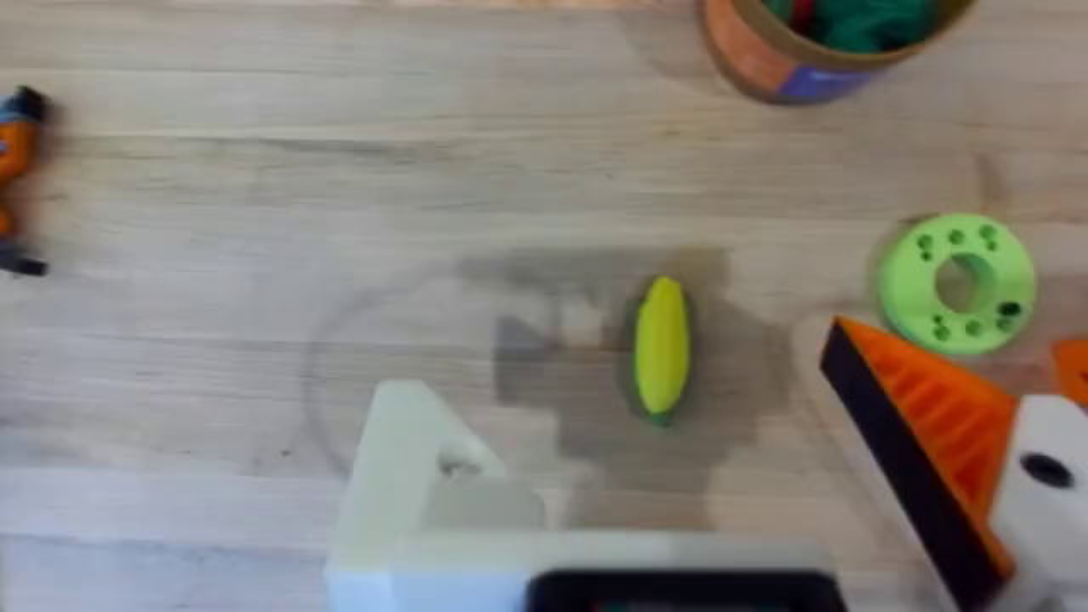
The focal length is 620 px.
the vegetable seen at (x=662, y=345) grip opening - 3.2 cm.
spatial distance the empty holder seen at (x=772, y=62) to the vegetable seen at (x=662, y=345) - 17.4 cm.
length of the vegetable seen at (x=662, y=345) - 9.2 cm.
